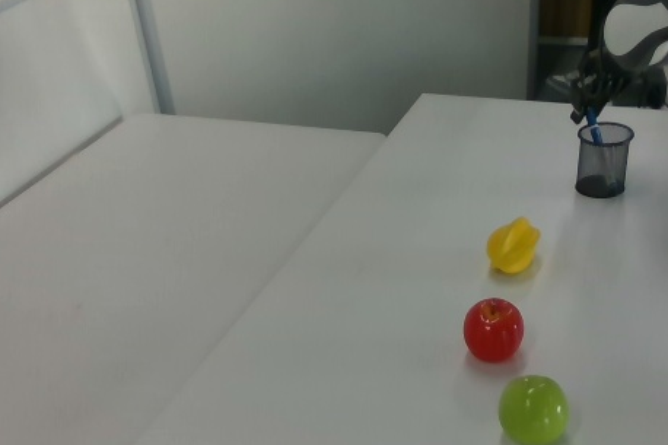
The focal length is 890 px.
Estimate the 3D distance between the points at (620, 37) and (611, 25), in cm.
2.3
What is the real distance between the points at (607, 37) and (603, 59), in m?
0.175
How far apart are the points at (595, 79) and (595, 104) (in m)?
0.112
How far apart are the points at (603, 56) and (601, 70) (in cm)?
2.3
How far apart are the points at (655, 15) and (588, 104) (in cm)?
31.9
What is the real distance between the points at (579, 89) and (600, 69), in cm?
4.3
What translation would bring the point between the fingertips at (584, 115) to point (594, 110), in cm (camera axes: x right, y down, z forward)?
1.8, -1.1, 0.4
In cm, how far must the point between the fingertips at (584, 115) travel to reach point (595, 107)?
2.4
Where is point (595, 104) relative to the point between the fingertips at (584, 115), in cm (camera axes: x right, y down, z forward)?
1.9, -1.9, -0.4
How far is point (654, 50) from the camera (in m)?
1.178
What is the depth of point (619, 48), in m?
1.200
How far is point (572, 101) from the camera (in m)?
1.457
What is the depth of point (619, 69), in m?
1.377
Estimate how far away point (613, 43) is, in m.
1.204
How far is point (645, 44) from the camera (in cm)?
117.0
